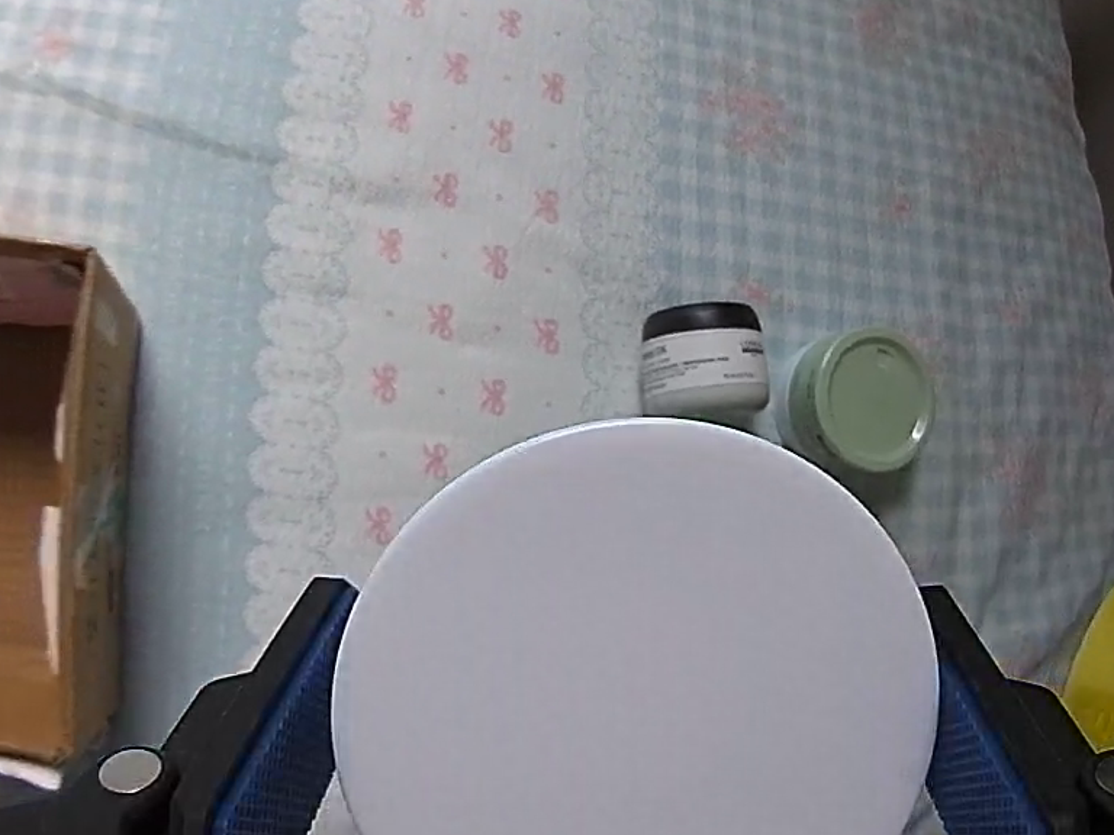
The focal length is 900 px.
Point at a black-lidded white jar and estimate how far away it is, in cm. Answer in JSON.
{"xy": [701, 357], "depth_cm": 37.8}
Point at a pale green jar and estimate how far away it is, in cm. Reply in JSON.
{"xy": [855, 400], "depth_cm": 40.8}
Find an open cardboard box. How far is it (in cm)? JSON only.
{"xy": [87, 525], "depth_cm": 25.4}
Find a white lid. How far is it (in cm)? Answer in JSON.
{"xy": [631, 698], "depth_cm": 8.8}
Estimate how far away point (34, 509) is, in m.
0.309
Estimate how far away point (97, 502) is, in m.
0.266
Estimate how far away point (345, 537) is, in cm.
36.0
